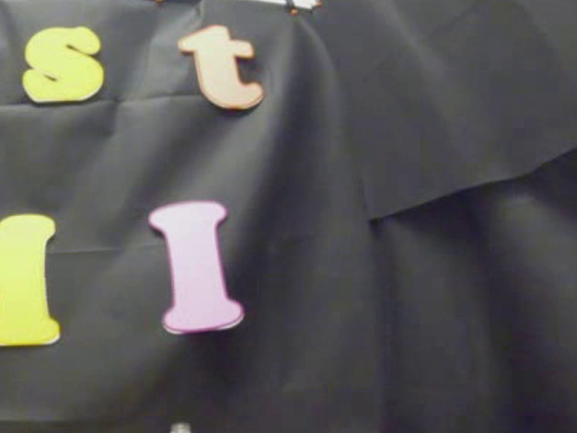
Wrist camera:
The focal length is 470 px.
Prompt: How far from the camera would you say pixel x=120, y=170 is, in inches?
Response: approx. 38.5 in

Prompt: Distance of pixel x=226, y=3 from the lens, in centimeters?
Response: approx. 132.0 cm

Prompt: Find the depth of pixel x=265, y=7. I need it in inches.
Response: approx. 53.8 in

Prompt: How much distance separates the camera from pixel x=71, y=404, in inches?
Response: approx. 29.7 in

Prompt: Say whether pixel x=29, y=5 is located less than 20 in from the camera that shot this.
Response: nope

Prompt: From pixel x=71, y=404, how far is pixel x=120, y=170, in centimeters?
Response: approx. 58.4 cm

